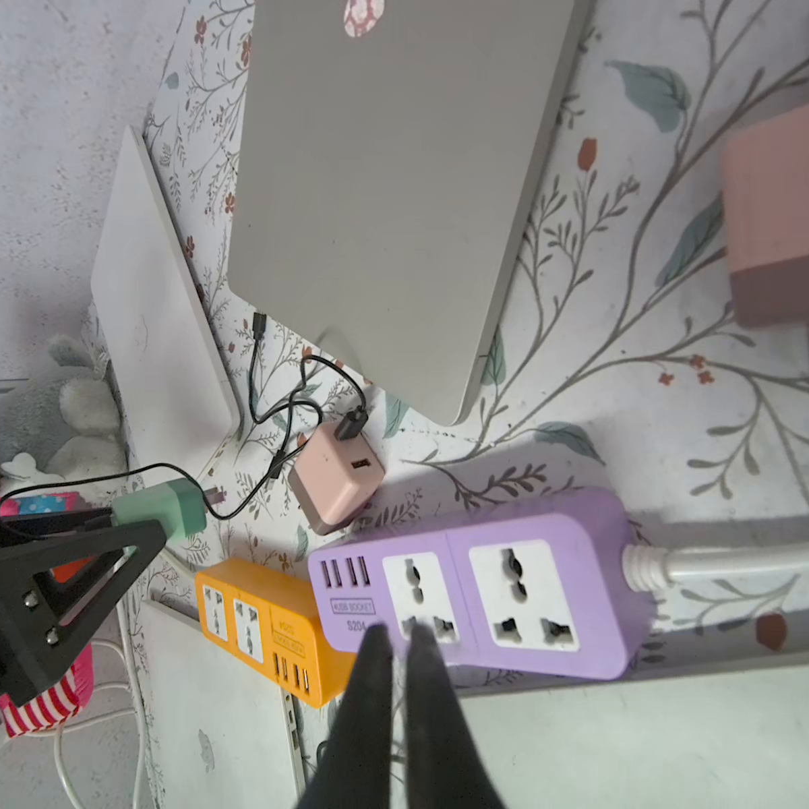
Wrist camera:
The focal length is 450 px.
**lateral delta fingertips to the purple power strip at (478, 580)
1) right: 2.9 cm
2) left: 2.9 cm**
1

**Quick one: fingertip distance to the charger at (180, 511)?
1) 7.8 cm
2) 13.2 cm
3) 22.4 cm**
3

**Say the depth of the purple power strip at (478, 580).
1) 8.4 cm
2) 16.8 cm
3) 33.7 cm
4) 67.8 cm**
2

